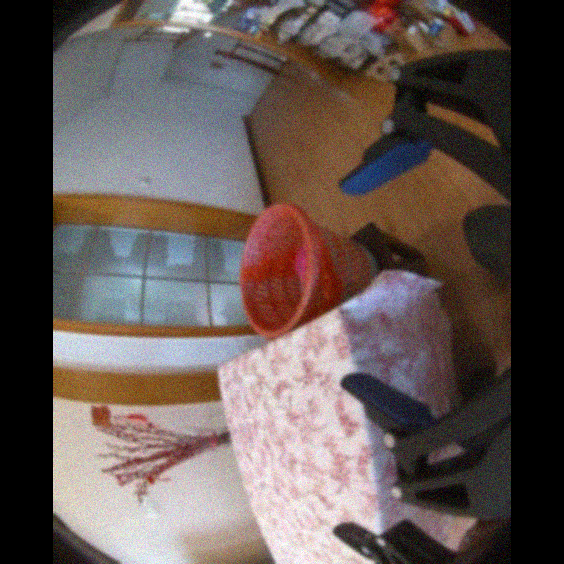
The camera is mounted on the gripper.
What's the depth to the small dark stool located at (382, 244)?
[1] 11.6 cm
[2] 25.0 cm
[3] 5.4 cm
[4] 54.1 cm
4
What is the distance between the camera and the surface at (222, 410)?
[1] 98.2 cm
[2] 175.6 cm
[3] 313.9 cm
1
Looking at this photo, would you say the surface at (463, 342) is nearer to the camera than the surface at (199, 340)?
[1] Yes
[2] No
1
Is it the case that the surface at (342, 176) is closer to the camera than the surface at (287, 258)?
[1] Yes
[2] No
2
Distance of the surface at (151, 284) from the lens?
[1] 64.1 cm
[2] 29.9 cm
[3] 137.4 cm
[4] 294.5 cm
3
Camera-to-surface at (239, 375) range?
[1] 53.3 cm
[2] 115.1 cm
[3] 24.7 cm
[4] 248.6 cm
1
